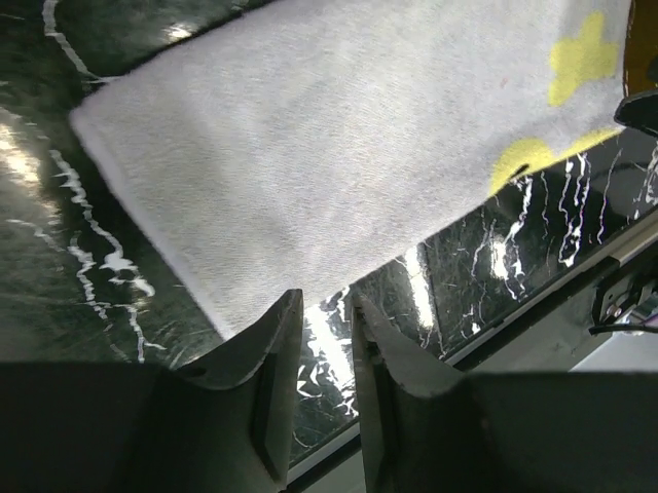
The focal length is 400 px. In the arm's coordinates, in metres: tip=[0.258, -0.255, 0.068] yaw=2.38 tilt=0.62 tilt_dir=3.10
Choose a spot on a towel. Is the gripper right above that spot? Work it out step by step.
Towel: pixel (286, 149)
Spot straight below the gripper: (276, 248)
Error right in the picture ≈ 0.007 m
Error up in the picture ≈ 0.046 m
Picture right, in the arm's axes = (cos(yaw), sin(yaw)) = (cos(2.38), sin(2.38)) = (-0.724, 0.690)
Picture up, in the arm's axes = (-sin(yaw), cos(yaw)) = (-0.690, -0.724)
Move = error right × picture right + error up × picture up = 0.007 × (-0.724, 0.690) + 0.046 × (-0.690, -0.724) = (-0.037, -0.028) m
New position = tip + move = (0.258, -0.255) + (-0.037, -0.028) = (0.221, -0.283) m
Distance to move = √((-0.037)² + (-0.028)²) = 0.046 m
Lined up (within 0.02 m)? 0.046 ≥ 0.02, so no
